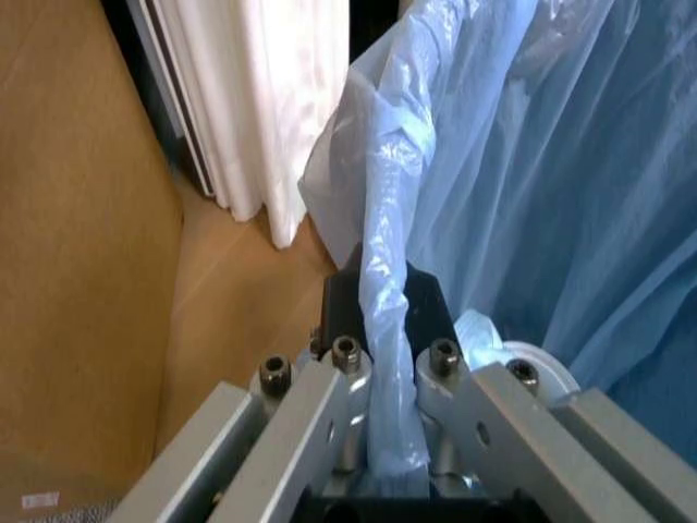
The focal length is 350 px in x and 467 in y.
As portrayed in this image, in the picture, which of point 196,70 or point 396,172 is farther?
point 196,70

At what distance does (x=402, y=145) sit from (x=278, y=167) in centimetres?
36.5

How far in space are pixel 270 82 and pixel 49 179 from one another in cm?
21.8

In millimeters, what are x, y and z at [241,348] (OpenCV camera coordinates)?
(-144, 89, 488)

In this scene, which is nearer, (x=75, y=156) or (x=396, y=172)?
(x=396, y=172)

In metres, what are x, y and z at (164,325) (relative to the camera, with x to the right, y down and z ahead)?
(-0.254, 0.066, 0.494)

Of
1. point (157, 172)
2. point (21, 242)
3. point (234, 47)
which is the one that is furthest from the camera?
point (157, 172)

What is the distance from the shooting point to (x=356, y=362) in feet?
0.310

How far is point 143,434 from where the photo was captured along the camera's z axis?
41.9 cm

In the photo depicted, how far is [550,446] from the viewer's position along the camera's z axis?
65mm

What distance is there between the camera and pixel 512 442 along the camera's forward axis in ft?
0.230

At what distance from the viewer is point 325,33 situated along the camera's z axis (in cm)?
42.8

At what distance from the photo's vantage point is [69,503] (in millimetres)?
368

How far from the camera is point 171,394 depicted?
1.525ft

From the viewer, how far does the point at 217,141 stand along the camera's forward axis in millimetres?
490

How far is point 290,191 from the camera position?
50.6 cm

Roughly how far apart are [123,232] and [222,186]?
0.618ft

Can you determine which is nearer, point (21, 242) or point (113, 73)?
point (21, 242)

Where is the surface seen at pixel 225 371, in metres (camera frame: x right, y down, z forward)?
(-0.161, 0.110, 0.475)

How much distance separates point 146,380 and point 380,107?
0.433 m

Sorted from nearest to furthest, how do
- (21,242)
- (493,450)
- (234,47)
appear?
(493,450) → (21,242) → (234,47)

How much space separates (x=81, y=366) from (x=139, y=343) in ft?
0.338

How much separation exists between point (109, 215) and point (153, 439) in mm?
215
